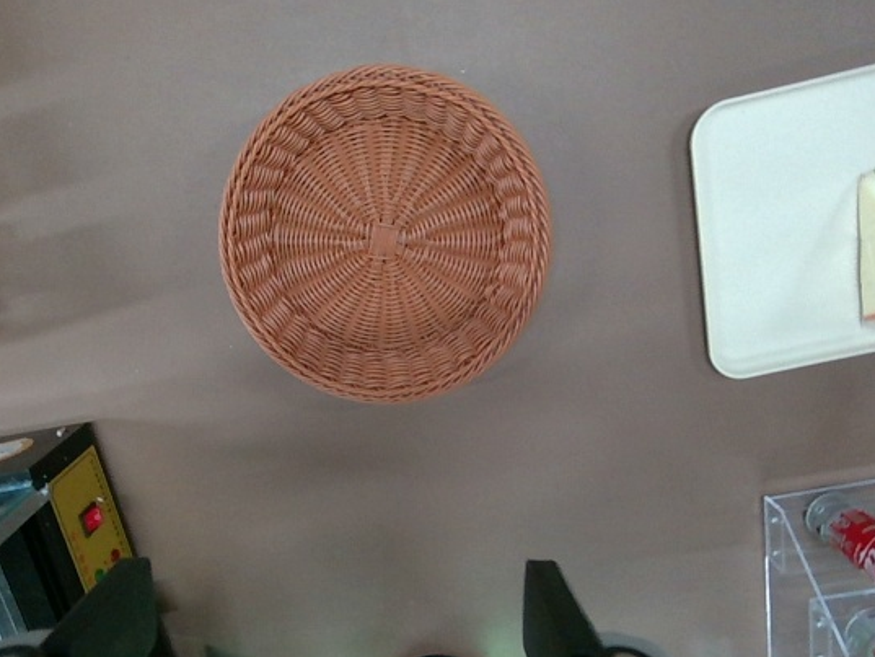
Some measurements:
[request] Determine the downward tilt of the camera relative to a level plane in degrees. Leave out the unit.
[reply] 77
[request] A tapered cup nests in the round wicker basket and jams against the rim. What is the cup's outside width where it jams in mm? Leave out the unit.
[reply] 275
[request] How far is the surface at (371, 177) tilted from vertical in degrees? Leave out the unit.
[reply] 89
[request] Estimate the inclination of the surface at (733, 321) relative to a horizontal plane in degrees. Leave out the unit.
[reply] 0
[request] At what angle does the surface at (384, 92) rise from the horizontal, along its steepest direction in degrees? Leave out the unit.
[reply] 61
